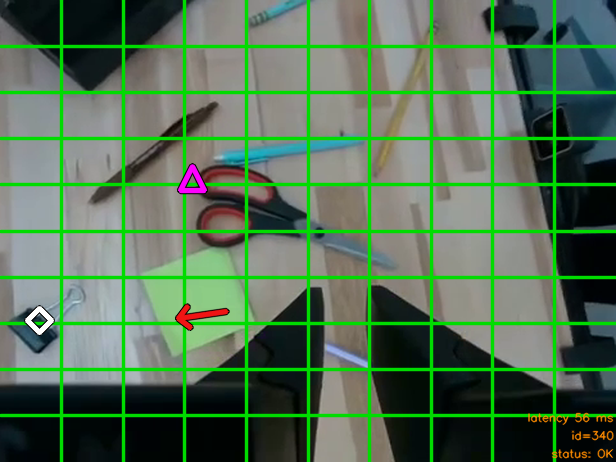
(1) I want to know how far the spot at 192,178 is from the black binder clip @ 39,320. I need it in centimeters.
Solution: 17 centimeters
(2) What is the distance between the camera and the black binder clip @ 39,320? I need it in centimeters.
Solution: 34 centimeters
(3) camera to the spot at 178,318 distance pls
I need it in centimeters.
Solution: 35 centimeters
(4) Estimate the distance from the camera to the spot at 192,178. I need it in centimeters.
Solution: 38 centimeters
